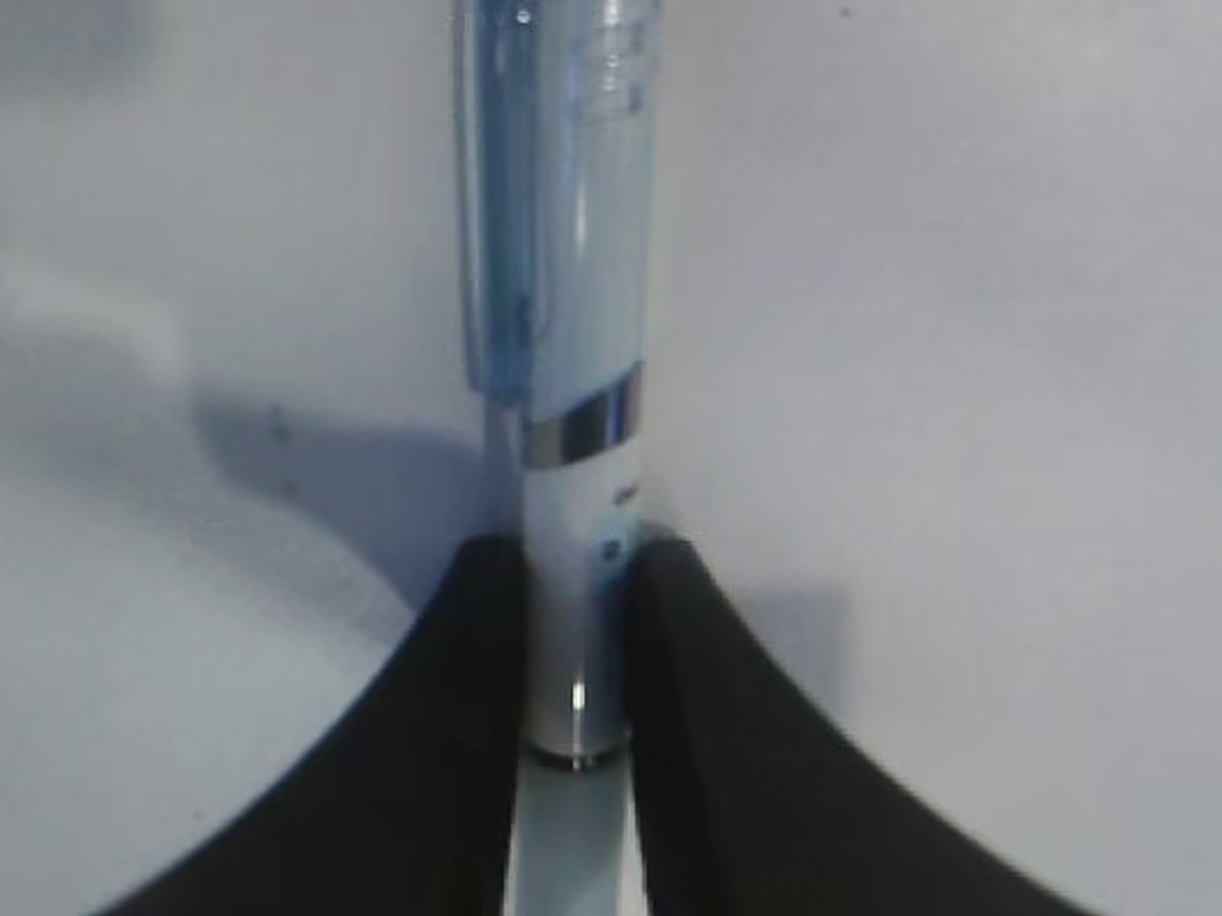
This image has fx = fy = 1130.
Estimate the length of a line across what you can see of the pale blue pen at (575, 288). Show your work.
Real span ~ 1.7 cm
Endpoints: (469, 285), (644, 291)
Span in pixels = sqrt((644 - 469)**2 + (291 - 285)**2) = 175 px
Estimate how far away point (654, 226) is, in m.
0.107
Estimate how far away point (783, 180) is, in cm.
10.7
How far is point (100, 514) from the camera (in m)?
0.115
